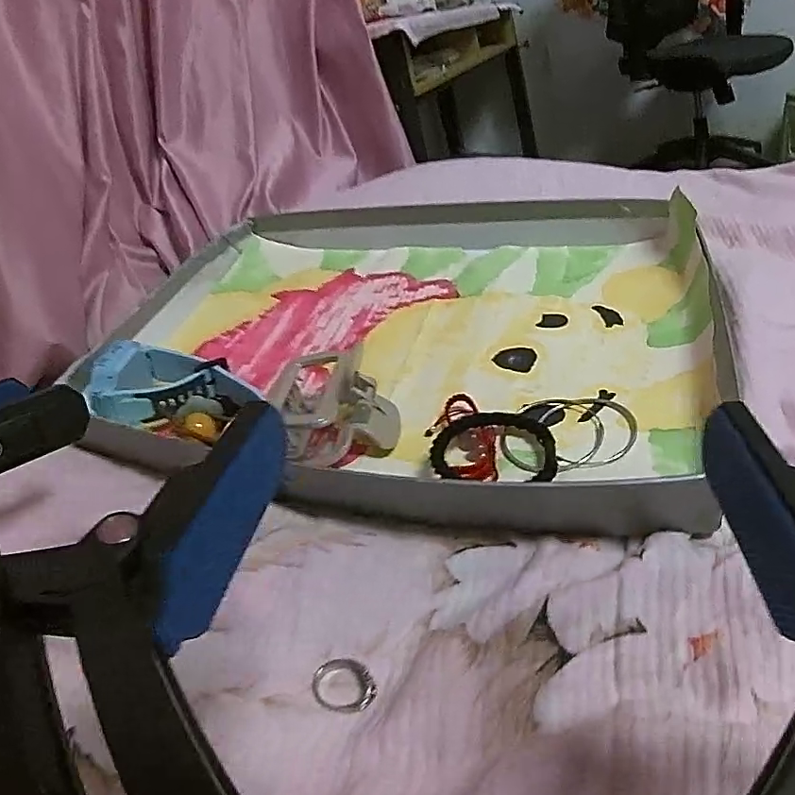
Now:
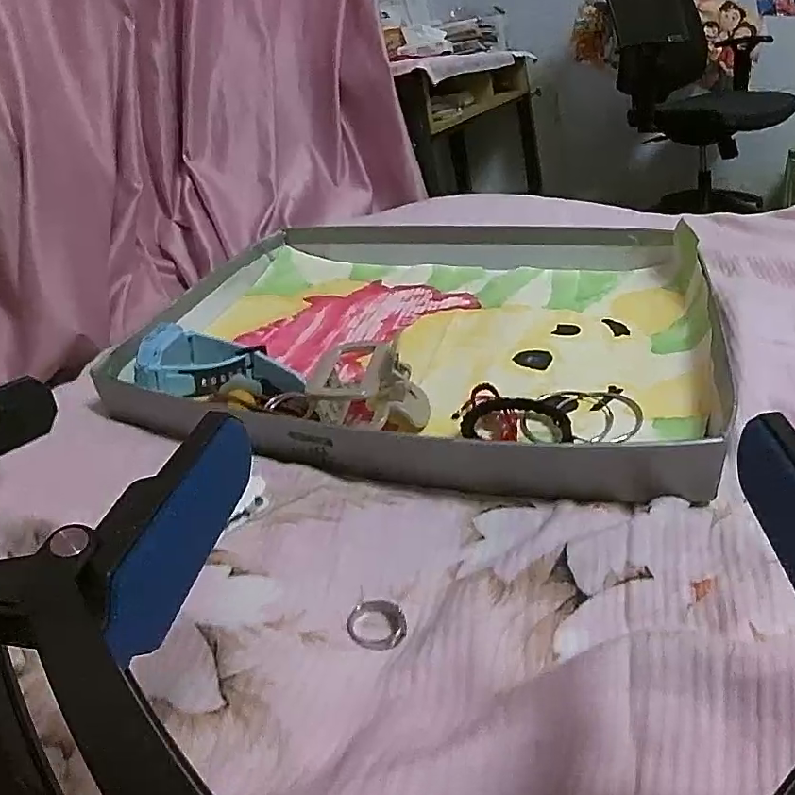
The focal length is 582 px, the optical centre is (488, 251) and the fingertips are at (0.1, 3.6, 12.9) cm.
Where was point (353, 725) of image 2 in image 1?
out of view
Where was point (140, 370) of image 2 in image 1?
[94, 397]
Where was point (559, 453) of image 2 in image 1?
[540, 490]
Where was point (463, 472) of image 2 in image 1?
[433, 510]
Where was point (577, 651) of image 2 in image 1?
[559, 721]
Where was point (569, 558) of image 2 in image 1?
[550, 614]
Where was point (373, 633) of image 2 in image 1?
[340, 694]
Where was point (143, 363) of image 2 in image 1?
[97, 389]
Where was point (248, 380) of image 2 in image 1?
[207, 401]
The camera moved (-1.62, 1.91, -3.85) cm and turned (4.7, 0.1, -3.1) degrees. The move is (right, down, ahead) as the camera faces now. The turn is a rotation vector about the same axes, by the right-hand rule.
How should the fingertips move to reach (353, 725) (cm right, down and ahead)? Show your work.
Match in image 1: out of view, so can't triangulate
Estimated depth ≈ 12.7 cm
Right of the camera ≈ -4.0 cm
Down from the camera ≈ 14.2 cm
From the fingertips = (right, down, depth) - fingertips = (-4.0, 14.2, 12.7) - (0.1, 3.6, 12.9) = (-4.1, 10.6, -0.2) cm
Is that point where the fingertips would close? no
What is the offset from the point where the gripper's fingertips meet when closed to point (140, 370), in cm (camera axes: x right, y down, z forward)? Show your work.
Match in image 1: (94, 397)
Lens distortion: too large to triangulate
Estimated depth ≈ 28.3 cm
Right of the camera ≈ -19.9 cm
Down from the camera ≈ 6.8 cm
From the fingertips = (right, down, depth) - fingertips = (-19.9, 6.8, 28.3) - (0.1, 3.6, 12.9) = (-20.0, 3.2, 15.4) cm
Is that point where the fingertips would close? no
